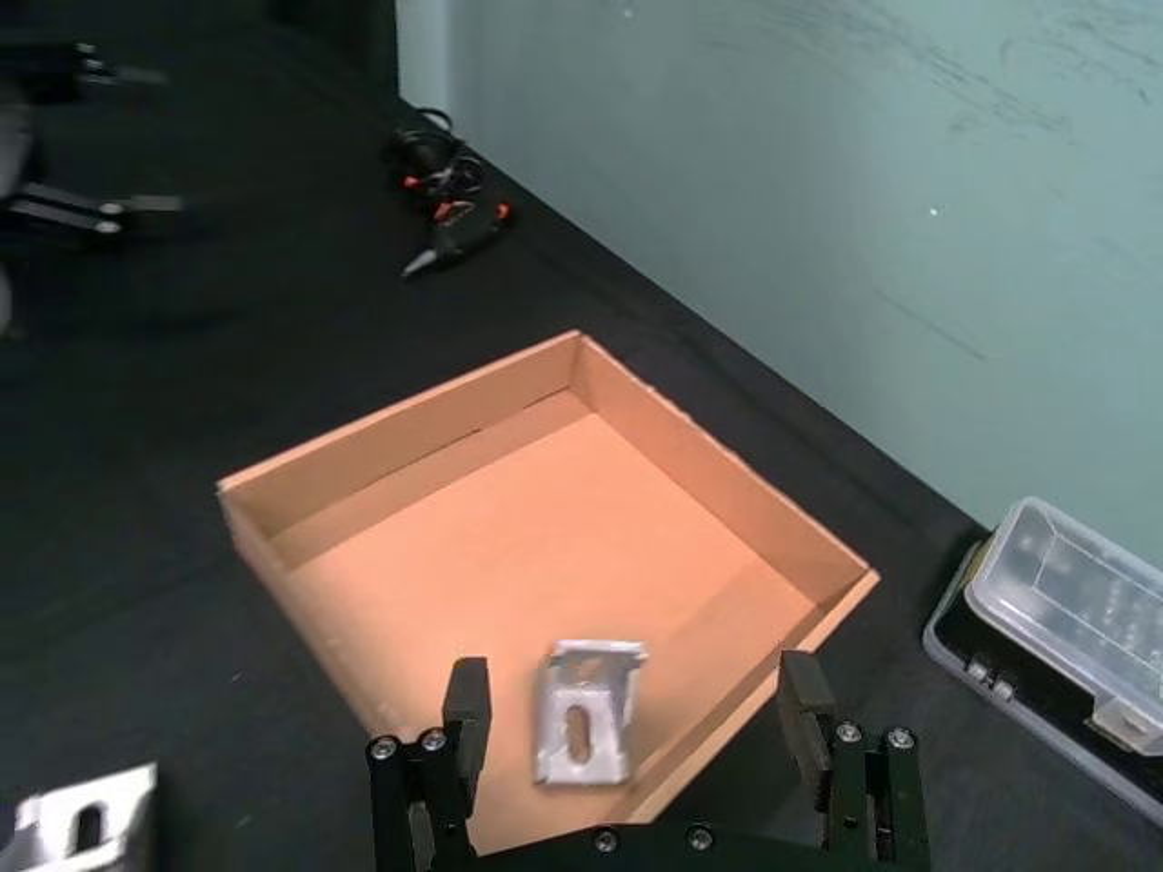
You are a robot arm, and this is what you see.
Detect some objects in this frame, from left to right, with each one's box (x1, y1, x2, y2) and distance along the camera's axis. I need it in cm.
silver metal bracket: [0, 763, 156, 872], 22.5 cm
brown cardboard box: [220, 332, 878, 852], 35.1 cm
silver metal bracket: [534, 639, 647, 785], 28.8 cm
clear plastic case: [965, 498, 1163, 758], 31.6 cm

